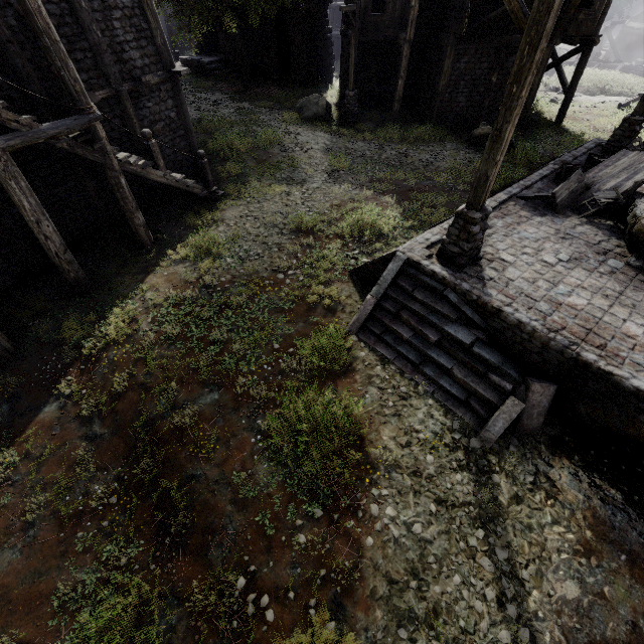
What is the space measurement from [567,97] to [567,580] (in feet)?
76.8

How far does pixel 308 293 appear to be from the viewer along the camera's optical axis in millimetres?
9086

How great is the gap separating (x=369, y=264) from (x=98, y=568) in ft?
27.2

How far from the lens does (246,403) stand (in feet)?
22.2

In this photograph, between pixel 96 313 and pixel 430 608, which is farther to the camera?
pixel 96 313

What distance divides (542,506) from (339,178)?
1326cm

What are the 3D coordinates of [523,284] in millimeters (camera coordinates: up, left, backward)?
(818, -4371, -6977)

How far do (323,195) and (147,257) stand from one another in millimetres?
7011

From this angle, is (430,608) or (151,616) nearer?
(430,608)

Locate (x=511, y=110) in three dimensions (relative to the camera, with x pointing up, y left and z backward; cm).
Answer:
(351, -314, -533)

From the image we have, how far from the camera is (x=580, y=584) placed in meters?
4.71

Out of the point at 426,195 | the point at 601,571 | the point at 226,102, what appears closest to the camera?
the point at 601,571

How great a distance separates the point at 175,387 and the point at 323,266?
5.19 meters

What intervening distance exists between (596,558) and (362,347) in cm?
522

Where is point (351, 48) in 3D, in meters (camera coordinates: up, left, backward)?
(14.25, -1.55, -16.80)

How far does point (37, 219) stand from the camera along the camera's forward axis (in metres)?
7.55

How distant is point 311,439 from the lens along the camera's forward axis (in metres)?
6.05

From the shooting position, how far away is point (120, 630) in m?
4.84

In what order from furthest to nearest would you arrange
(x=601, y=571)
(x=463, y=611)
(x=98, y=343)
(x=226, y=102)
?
1. (x=226, y=102)
2. (x=98, y=343)
3. (x=601, y=571)
4. (x=463, y=611)

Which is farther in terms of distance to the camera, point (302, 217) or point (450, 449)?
point (302, 217)

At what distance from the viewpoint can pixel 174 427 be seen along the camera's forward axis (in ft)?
21.1

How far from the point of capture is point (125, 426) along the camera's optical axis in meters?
6.68

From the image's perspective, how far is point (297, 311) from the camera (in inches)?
338
